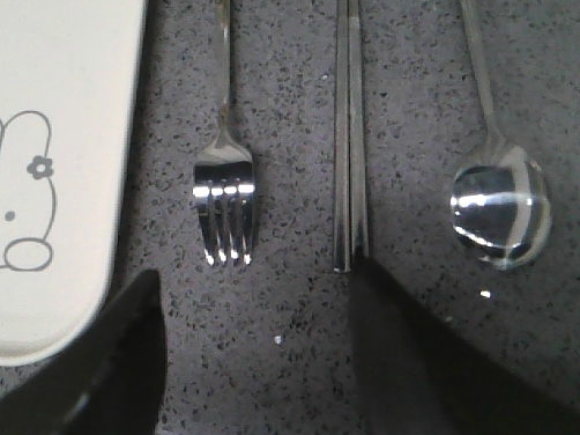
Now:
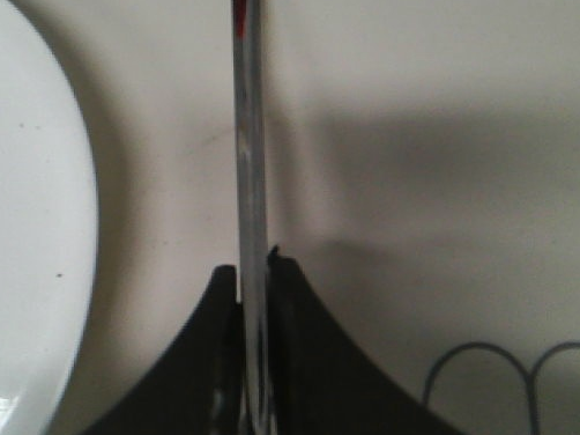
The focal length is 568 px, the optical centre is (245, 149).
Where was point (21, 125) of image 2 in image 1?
out of view
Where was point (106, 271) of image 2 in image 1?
out of view
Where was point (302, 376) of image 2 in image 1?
on the gripper
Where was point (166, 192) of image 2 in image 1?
out of view
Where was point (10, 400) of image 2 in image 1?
out of view
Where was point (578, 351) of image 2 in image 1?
[29, 113]
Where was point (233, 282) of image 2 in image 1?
on the gripper
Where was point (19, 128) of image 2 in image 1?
out of view
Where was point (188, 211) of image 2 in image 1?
out of view
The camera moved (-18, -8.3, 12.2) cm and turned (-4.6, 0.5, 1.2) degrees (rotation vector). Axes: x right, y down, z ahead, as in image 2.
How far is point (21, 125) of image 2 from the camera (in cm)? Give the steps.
In image 1: out of view, so can't triangulate
Depth ~ 15.9 cm
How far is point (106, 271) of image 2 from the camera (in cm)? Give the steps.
In image 1: out of view, so can't triangulate
Depth ~ 15.3 cm
